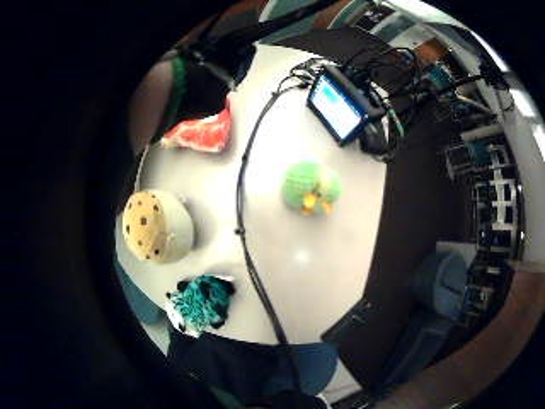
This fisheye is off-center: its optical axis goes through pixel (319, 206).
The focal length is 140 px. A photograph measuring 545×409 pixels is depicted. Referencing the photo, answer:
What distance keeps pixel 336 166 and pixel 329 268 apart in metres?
0.191

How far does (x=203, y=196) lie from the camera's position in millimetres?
187

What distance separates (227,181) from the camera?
19.7 cm

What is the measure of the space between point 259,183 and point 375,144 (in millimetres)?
245

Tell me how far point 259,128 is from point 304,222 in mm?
195

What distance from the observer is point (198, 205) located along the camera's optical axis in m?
0.184

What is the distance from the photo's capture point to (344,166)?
0.867ft

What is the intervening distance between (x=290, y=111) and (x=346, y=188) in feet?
0.646

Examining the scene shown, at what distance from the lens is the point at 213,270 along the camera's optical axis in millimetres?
179

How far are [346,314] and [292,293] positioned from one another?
13.7 cm

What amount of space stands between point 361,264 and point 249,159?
0.947 feet

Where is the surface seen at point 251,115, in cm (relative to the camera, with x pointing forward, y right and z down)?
(21.3, -13.3, -17.8)

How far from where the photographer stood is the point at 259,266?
8.02 inches

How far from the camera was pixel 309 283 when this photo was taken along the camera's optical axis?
0.224 m

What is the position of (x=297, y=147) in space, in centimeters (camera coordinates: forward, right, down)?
(23.9, -4.1, -10.7)

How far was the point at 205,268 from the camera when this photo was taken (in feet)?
0.570

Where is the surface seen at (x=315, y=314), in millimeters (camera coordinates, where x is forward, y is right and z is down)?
(223, -7, 215)

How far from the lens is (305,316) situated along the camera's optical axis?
0.217 metres
